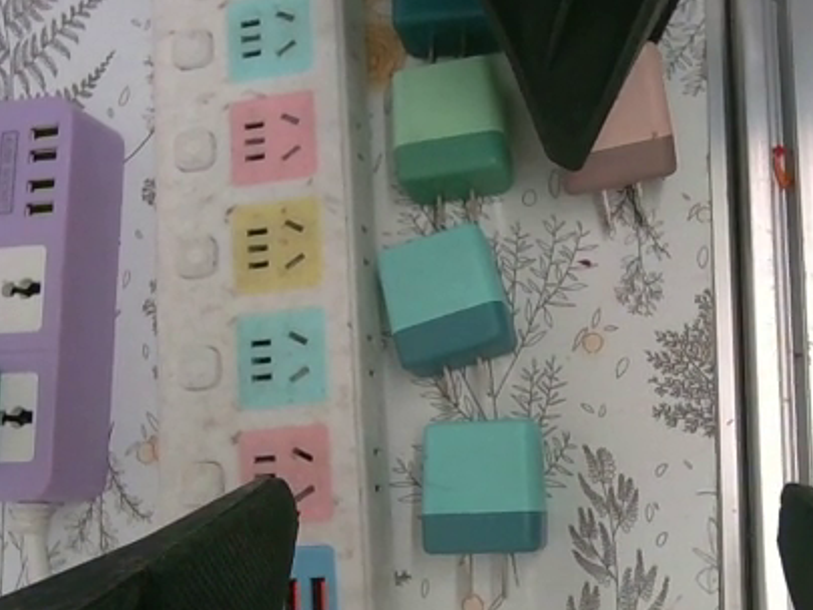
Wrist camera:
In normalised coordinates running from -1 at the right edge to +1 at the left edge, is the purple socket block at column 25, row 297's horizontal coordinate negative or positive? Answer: Positive.
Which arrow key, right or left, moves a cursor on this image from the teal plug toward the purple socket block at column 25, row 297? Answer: Left.
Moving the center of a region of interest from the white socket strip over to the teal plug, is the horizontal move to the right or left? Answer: Right.
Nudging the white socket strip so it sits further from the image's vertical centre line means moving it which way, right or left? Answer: Left.
